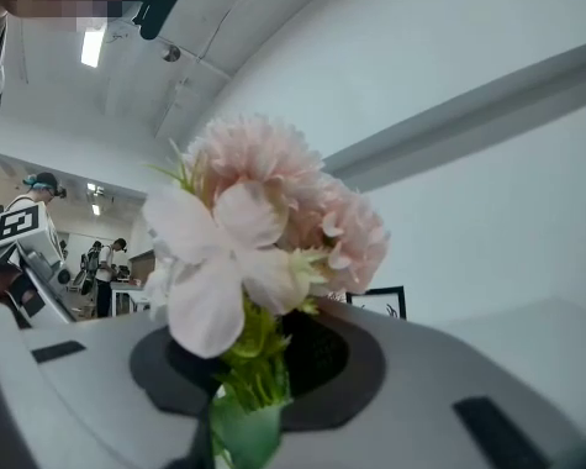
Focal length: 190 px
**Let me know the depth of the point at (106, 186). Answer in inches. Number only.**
67.3

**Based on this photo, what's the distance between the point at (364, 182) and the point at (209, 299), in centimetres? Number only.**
85.9

